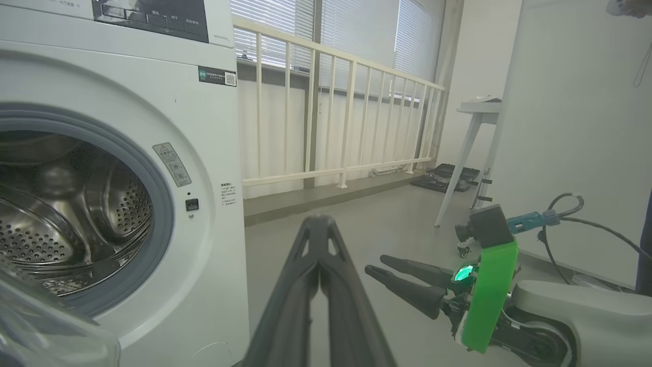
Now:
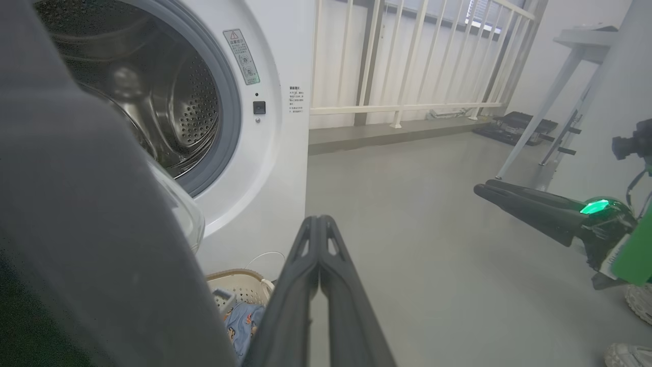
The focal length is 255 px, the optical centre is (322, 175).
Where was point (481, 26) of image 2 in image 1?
[402, 98]
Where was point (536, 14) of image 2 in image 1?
[445, 86]
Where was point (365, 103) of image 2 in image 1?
[312, 168]
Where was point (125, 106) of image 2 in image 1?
[55, 203]
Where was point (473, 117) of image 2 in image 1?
[410, 171]
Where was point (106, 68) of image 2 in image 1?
[35, 170]
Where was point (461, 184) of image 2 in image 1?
[405, 237]
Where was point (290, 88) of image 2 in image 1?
[221, 185]
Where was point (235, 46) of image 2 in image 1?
[164, 156]
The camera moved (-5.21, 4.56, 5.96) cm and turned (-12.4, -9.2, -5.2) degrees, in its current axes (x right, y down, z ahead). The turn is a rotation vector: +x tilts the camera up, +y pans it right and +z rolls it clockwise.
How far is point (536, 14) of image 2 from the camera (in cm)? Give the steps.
Same point in image 1: (445, 86)
Lens distortion: too large to triangulate
Depth ≈ 171.1 cm
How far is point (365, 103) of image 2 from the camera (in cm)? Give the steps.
Same point in image 1: (312, 168)
Lens distortion: small
With the camera's turn undone = (312, 168) rotated by (12.4, 9.2, 5.2) degrees = (357, 112)
Disparity in y = 112 - 103 = 9 px, too small to triangulate
Depth ≈ 159.0 cm
